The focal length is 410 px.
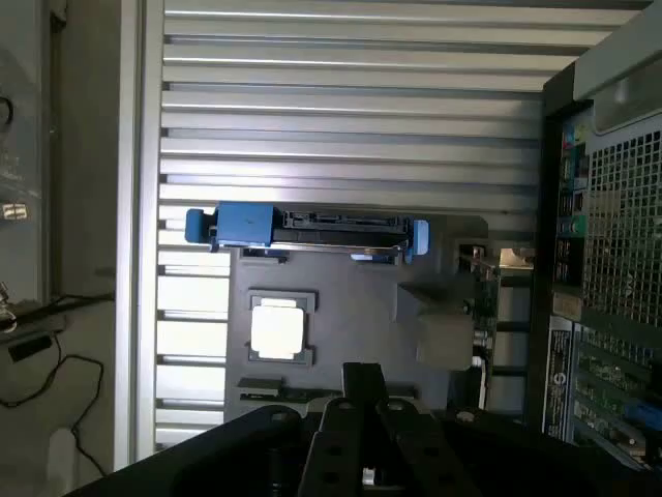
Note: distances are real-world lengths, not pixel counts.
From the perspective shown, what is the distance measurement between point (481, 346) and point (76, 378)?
1.33 metres

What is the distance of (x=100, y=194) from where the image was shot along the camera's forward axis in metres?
1.16

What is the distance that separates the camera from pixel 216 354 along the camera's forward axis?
13.94 inches

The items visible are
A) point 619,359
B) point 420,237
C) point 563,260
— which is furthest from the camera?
point 563,260

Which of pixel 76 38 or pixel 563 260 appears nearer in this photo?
pixel 563 260

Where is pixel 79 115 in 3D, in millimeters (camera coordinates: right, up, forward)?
(-721, 396, 1157)

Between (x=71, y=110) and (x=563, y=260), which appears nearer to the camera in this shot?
(x=563, y=260)

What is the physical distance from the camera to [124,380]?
354 millimetres

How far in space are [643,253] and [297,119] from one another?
0.869ft

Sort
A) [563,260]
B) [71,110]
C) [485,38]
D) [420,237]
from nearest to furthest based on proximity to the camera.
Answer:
[420,237]
[563,260]
[485,38]
[71,110]

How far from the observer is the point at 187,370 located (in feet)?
1.17

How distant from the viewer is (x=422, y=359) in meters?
0.21

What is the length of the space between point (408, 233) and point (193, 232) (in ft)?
0.33

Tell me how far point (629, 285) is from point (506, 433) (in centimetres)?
21.5

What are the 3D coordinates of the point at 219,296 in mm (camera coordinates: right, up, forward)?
(-96, -38, 353)

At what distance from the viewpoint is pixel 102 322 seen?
121.6 cm

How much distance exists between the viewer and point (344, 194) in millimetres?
346

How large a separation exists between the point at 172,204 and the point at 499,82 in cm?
29.8

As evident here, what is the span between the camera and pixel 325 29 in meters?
0.34

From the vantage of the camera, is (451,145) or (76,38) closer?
(451,145)

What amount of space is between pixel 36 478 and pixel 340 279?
1438 millimetres

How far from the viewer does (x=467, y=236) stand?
0.34 metres

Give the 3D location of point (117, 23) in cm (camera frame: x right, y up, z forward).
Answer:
(-61.3, 66.2, 115.9)
